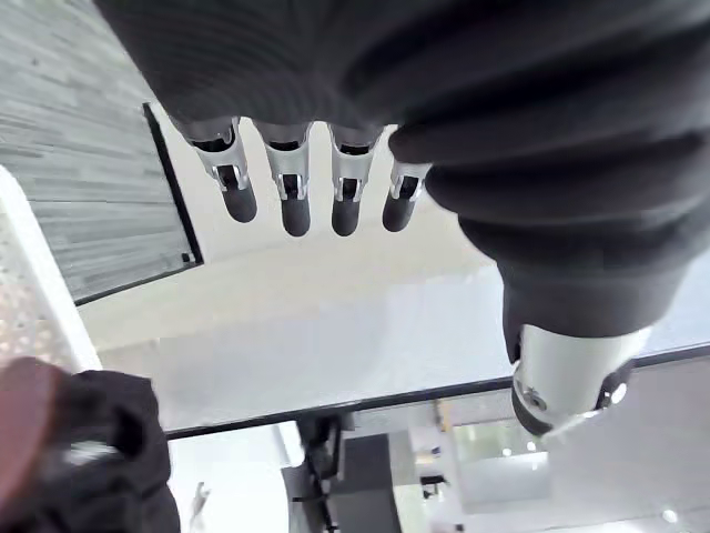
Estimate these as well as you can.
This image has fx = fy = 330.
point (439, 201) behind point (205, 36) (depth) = 1in
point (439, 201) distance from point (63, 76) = 47in
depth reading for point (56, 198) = 31in
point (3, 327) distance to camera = 8in
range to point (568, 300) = 4in
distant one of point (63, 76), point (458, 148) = point (63, 76)
